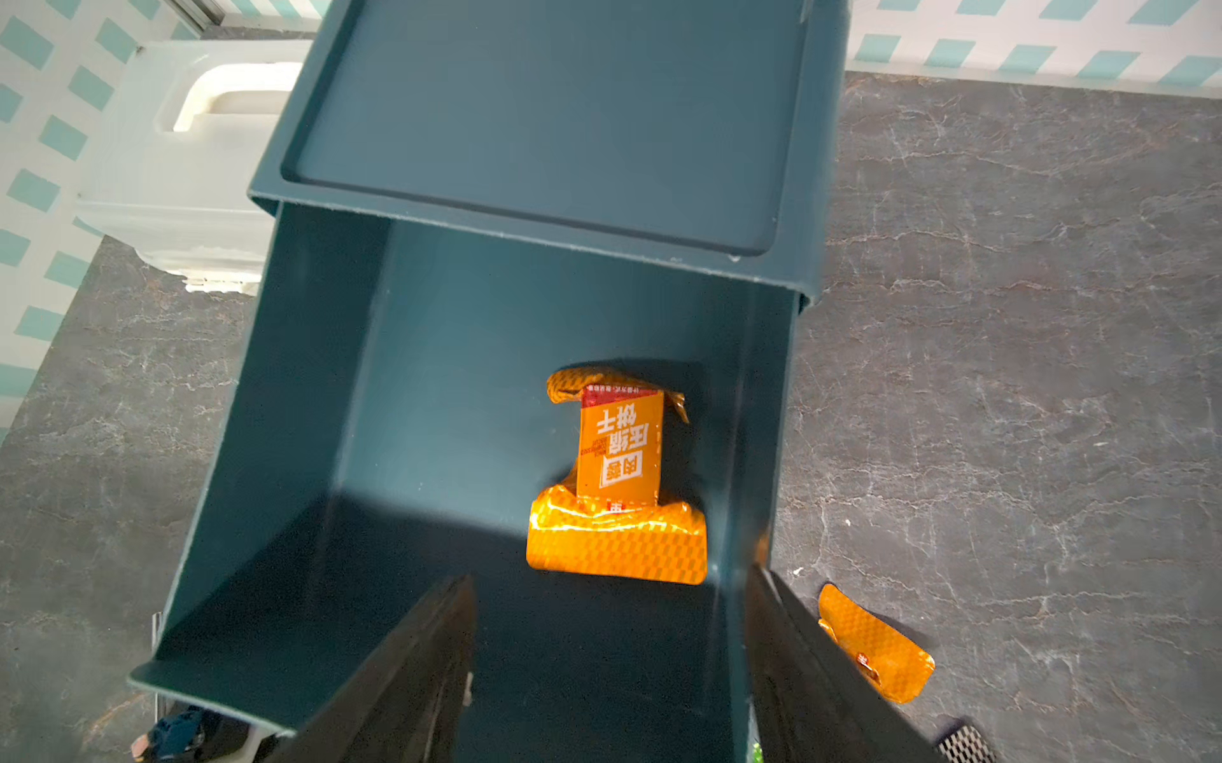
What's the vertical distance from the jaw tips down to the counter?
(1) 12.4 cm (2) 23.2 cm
2
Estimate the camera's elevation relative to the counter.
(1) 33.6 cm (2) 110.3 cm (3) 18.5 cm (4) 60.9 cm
1
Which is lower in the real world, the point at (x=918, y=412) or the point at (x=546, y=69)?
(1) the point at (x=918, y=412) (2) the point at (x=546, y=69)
1
